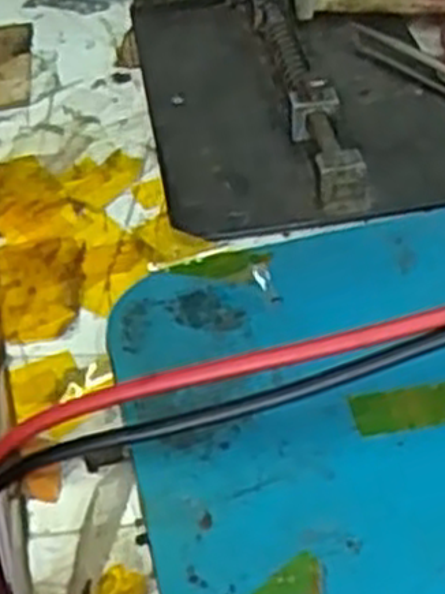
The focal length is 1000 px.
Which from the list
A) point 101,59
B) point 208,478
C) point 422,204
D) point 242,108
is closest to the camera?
point 208,478

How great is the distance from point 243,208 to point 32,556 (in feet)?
0.312

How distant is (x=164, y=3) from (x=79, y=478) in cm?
17.0

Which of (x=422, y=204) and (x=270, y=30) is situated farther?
(x=270, y=30)

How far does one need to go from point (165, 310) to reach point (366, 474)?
2.24 inches

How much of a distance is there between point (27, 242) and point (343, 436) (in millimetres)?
91

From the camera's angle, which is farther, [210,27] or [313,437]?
[210,27]

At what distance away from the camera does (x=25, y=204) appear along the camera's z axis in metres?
0.241

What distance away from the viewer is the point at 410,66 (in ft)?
0.883

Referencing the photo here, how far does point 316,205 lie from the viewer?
231 mm

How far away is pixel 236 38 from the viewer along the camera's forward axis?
289 millimetres

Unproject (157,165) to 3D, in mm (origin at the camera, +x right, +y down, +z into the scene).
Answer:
(-16, -33, 248)

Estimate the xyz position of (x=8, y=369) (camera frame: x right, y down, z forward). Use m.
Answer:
(-0.042, 0.014, 0.205)

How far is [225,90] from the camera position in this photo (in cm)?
26.9

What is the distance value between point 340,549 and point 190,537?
0.025 metres

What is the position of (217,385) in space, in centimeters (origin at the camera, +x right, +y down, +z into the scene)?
(-0.1, 1.6, 17.8)

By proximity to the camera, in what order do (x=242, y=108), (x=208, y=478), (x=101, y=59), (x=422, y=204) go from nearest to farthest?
1. (x=208, y=478)
2. (x=422, y=204)
3. (x=242, y=108)
4. (x=101, y=59)

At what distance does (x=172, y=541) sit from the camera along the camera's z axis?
171 mm

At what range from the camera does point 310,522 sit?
171mm

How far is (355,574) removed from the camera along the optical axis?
16.5cm

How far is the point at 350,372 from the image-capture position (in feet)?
0.578

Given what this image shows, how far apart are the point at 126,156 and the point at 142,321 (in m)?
0.061

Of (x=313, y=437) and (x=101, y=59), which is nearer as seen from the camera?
(x=313, y=437)
